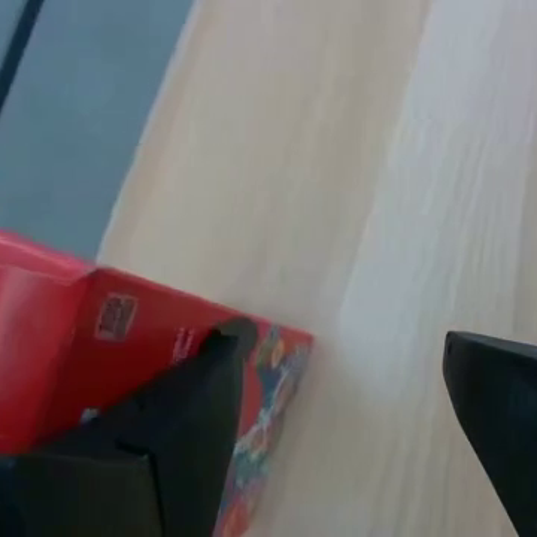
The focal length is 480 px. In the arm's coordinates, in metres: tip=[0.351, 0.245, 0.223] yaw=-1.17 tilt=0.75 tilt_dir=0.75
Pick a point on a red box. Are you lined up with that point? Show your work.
Red box: at (5, 336)
Spot straight below the gripper: (385, 390)
Error right in the image ≈ -0.034 m
Error up in the image ≈ -0.005 m (measured parallel to the ground, though from here the point appears above the landing spot)
Image right, in the arm's axes = (cos(yaw), sin(yaw)) = (cos(-1.17), sin(-1.17)) = (0.390, -0.921)
Image up, in the arm's axes = (-sin(yaw), cos(yaw)) = (0.921, 0.390)
Move = error right × image right + error up × image up = -0.034 × (0.390, -0.921) + (-0.005) × (0.921, 0.390) = (-0.018, 0.029) m
Target = tip + move = (0.351, 0.245) + (-0.018, 0.029) = (0.333, 0.274) m
Distance to move = √((-0.018)² + 0.029²) = 0.034 m
Lined up (within 0.02 m)? 0.034 ≥ 0.02, so no
